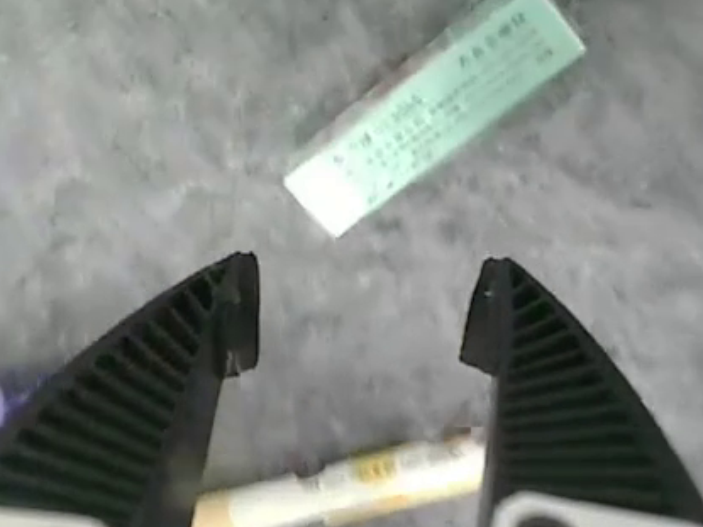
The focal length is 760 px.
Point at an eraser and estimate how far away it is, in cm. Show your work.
Position in the image: (436, 105)
Opposite edges: (299, 202), (556, 6)
Size in the image = √((556 − 299)² + (202 − 6)²) = 323 px
Physical size ≈ 6.0 cm
Depth = focal length × physical size ÷ size in the image = 760 × 6.0 ÷ 323 = 14.1 cm
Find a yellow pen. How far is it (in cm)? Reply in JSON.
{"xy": [334, 488], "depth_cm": 17.5}
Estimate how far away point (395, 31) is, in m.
0.155
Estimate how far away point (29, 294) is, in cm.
18.2
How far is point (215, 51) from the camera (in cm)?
16.1
